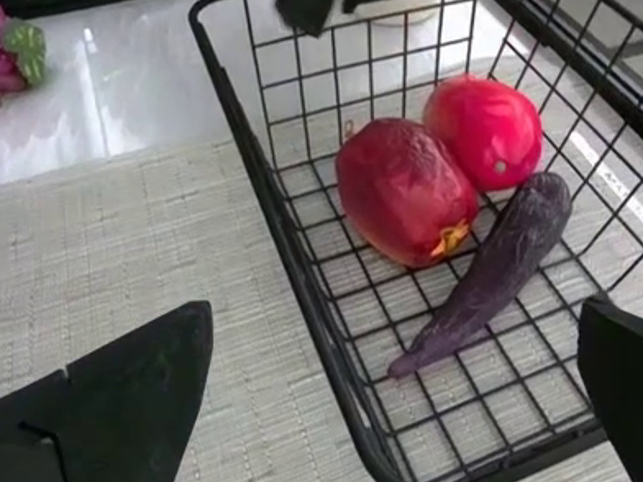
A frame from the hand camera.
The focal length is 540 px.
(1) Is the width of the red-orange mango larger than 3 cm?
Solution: Yes.
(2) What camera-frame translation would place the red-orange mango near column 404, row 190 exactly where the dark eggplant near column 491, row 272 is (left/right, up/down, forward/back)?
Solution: Right 4.9 cm, then down 4.5 cm, then forward 0.6 cm.
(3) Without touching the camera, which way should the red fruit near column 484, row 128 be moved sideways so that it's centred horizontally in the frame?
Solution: Left.
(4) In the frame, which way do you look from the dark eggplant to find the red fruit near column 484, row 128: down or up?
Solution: Up.
